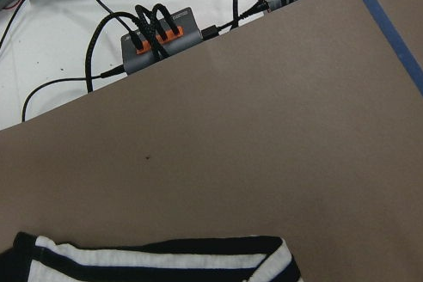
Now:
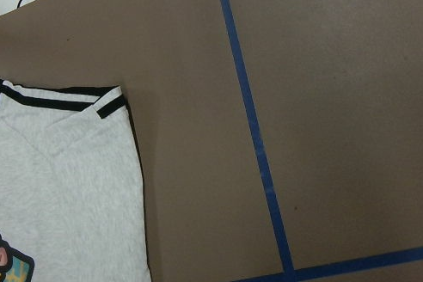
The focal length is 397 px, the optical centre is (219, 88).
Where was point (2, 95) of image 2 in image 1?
[35, 264]
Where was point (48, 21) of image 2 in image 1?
[106, 129]
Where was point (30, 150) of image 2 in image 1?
out of view
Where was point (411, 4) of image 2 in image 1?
out of view
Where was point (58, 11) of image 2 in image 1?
[122, 113]
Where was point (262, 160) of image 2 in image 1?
out of view
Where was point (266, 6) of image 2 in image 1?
out of view
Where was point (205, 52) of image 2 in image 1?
[413, 164]
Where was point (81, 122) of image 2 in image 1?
out of view
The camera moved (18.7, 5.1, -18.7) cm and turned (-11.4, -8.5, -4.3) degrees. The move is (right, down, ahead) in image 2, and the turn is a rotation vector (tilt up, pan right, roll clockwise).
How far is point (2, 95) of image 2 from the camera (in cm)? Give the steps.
Same point in image 1: (35, 264)
Lens distortion: small
Without the rotation = (35, 264) rotated by (11.4, 8.5, 4.3) degrees = (103, 159)
Shift in x = 103 - 2 = 101 px
Pixels from centre = 103 - 219 = -116 px
Depth = (focal length * move right - pixels from centre * move ahead) / shift = (397 * 18.7 - (-116) * (-18.7)) / 101 = (7423.9 - 2169.2) / 101 = 5254.7 / 101 = 52.0 cm
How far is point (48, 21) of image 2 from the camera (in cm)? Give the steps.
Same point in image 1: (106, 129)
Lens distortion: small
Without the rotation = (106, 129) rotated by (11.4, 8.5, 4.3) degrees = (168, 43)
Shift in x = 168 - 48 = 120 px
Pixels from centre = 168 - 219 = -51 px
Depth = (focal length * move right - pixels from centre * move ahead) / shift = (397 * 18.7 - (-51) * (-18.7)) / 120 = (7423.9 - 953.7) / 120 = 6470.2 / 120 = 53.9 cm
